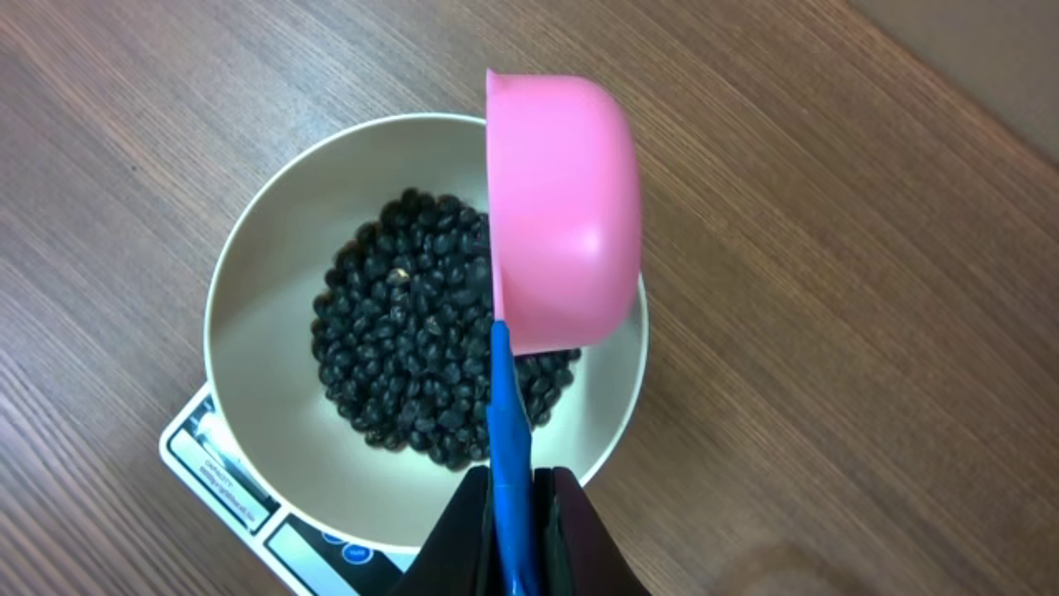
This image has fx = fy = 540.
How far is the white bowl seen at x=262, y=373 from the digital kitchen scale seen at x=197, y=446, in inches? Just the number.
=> 3.6
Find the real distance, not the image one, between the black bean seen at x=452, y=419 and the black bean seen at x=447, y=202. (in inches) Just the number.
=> 4.1
